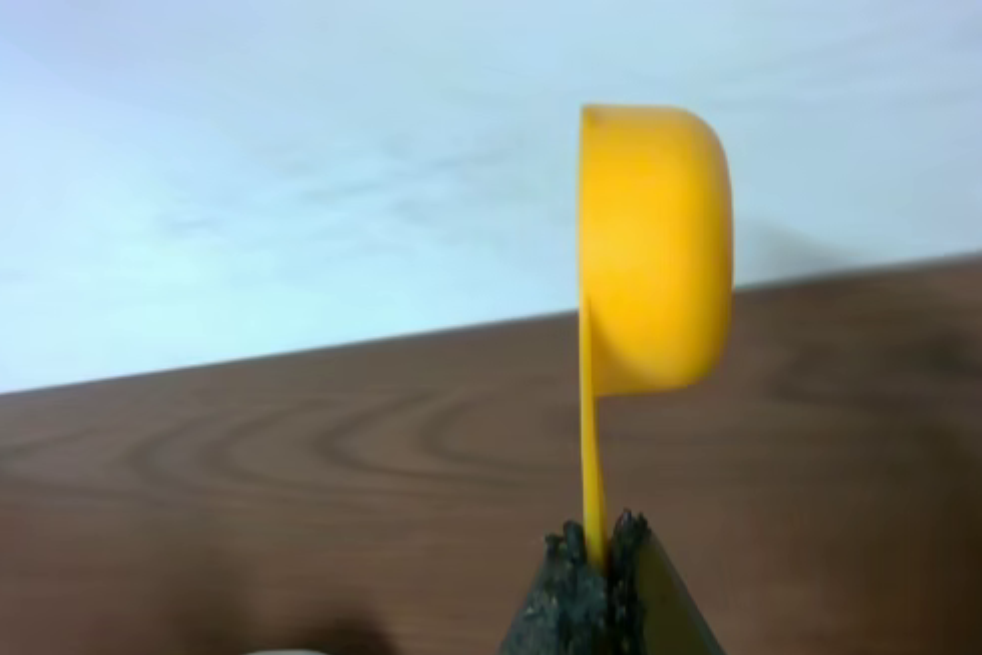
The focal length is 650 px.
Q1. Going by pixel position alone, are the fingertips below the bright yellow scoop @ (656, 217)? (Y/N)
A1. Y.

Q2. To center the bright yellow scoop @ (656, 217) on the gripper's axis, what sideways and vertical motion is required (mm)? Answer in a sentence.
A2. To line the gripper up with the bright yellow scoop @ (656, 217) in its own frame, it should move 13mm to the right and 45mm up.

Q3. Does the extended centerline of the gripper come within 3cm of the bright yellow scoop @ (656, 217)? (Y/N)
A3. N

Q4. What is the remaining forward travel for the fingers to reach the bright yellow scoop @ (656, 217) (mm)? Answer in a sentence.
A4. Only counting the approach direction, the bright yellow scoop @ (656, 217) is forward of the fingertip plane by 46mm.

